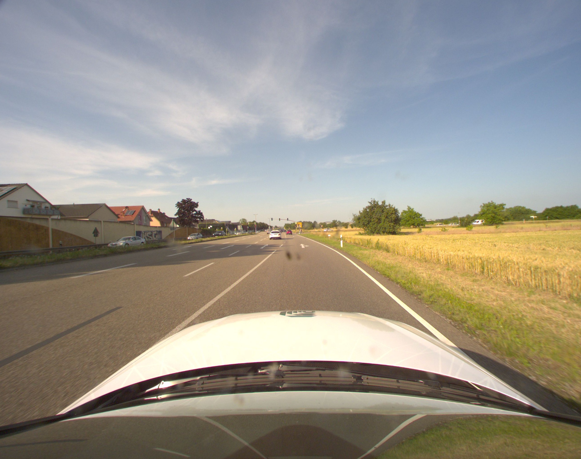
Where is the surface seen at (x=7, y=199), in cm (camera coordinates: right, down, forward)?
(-4608, -459, 3494)

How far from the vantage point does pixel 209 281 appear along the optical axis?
253 inches

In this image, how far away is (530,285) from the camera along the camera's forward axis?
5629mm

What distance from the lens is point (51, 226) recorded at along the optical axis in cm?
2136

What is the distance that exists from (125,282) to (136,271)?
6.54ft

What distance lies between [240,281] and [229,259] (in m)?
5.13

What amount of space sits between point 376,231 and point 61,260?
30.8 meters

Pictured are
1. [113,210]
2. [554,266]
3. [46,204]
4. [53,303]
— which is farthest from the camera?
[113,210]

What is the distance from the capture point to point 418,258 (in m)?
10.8

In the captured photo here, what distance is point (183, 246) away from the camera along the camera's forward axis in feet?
70.2

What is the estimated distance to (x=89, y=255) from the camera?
12.5 m

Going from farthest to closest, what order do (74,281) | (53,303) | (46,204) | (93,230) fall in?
1. (46,204)
2. (93,230)
3. (74,281)
4. (53,303)

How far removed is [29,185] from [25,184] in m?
0.45

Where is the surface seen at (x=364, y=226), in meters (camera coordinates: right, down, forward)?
(10.69, -0.19, 33.42)

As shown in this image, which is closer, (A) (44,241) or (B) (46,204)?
(A) (44,241)

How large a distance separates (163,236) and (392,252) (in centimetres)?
4153

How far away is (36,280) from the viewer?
6.84 meters

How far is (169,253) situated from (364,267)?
1299 centimetres

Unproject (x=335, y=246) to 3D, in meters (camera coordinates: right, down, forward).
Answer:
(3.39, 1.50, 18.03)

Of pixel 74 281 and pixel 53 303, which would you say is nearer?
pixel 53 303

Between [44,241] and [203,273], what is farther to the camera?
[44,241]

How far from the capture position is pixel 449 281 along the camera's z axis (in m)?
6.15

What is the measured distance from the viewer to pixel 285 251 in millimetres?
15322
